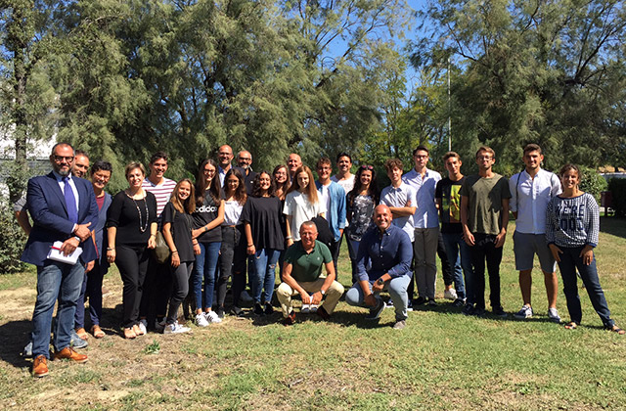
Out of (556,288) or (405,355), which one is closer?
(405,355)

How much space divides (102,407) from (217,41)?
17.4m

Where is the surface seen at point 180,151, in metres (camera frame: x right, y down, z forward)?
(-5.35, -2.19, 19.19)

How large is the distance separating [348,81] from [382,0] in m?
5.53

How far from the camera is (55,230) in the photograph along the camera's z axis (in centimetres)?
397

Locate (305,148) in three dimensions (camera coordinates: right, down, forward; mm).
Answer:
(-338, -2640, 21938)

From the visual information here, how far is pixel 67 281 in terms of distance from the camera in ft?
14.0

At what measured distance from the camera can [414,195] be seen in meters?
5.91

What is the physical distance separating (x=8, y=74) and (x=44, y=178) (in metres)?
9.25

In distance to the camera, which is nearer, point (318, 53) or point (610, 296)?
point (610, 296)

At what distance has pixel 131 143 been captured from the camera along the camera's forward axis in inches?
727

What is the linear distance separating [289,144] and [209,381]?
17.9m

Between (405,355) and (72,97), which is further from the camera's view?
(72,97)

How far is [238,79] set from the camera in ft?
62.0

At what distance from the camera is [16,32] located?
1077 cm

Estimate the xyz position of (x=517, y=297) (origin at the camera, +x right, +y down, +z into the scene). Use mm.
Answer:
(2857, 1289, 6629)

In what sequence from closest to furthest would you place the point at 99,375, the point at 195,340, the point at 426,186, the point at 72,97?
the point at 99,375 < the point at 195,340 < the point at 426,186 < the point at 72,97

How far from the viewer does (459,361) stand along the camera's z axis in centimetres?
418

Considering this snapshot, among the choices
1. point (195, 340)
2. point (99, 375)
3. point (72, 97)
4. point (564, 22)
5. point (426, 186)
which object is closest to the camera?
point (99, 375)

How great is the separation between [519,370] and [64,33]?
61.0 feet

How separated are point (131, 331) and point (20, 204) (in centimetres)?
169

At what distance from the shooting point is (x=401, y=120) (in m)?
34.6

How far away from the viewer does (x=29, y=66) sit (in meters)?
11.4
